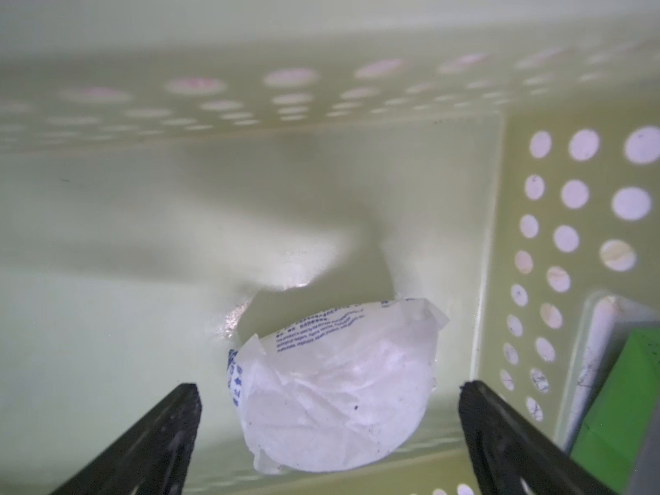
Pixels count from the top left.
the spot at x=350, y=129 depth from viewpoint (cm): 11.1
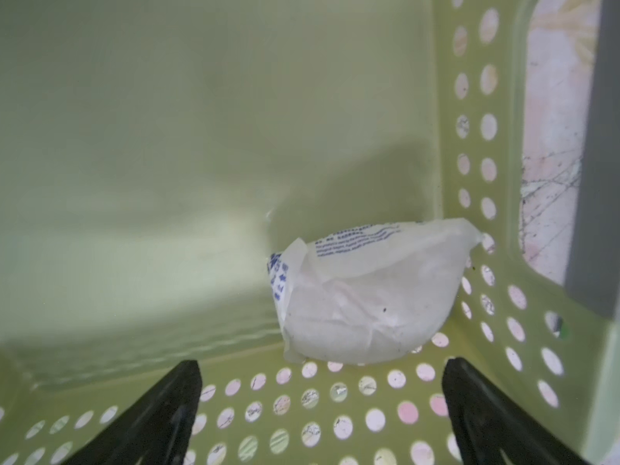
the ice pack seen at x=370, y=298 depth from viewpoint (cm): 11.7
